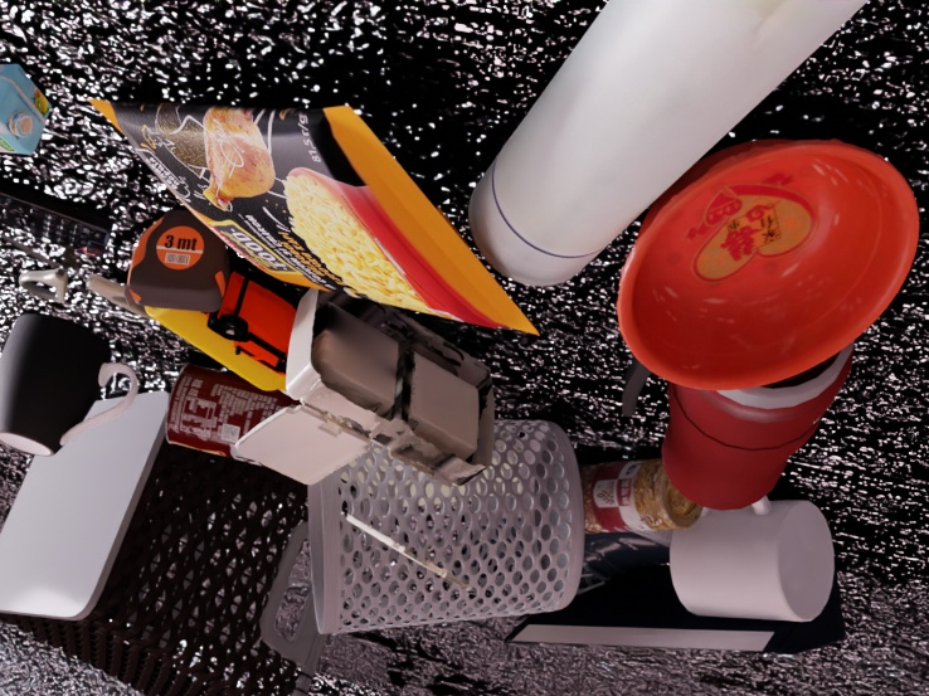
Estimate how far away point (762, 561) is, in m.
0.850
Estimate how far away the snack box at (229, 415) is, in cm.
94.2
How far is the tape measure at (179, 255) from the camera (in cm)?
70.9
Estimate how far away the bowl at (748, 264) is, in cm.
51.2
